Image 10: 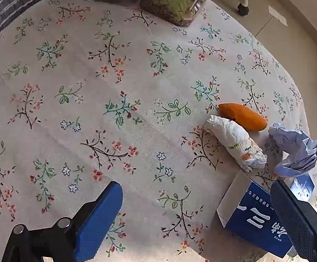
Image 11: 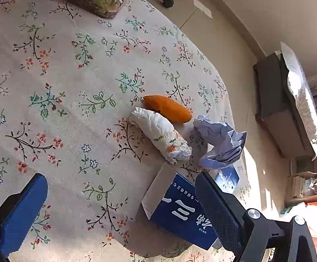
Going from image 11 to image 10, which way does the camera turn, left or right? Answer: Left.
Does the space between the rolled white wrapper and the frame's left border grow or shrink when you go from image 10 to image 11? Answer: Shrink.
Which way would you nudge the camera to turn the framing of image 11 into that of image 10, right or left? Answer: Left.
